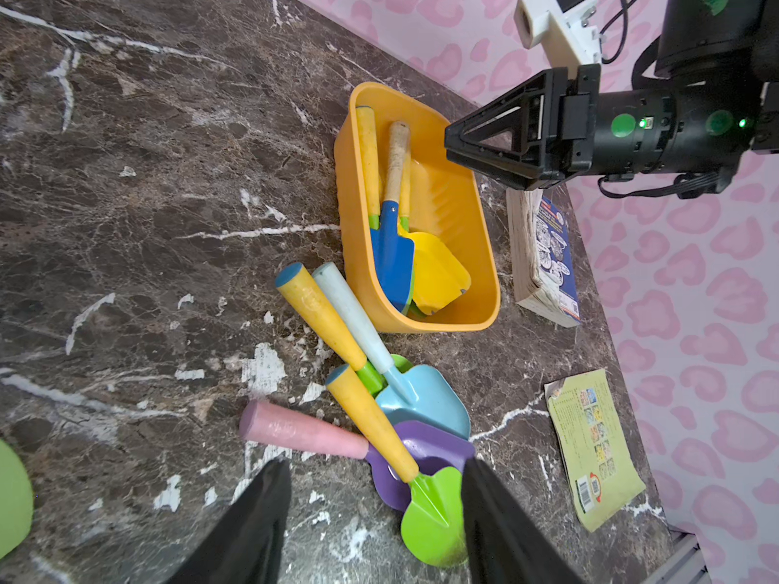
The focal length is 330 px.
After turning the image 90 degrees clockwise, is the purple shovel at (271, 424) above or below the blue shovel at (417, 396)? above
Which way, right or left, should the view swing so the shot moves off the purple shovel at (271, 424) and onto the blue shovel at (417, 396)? right
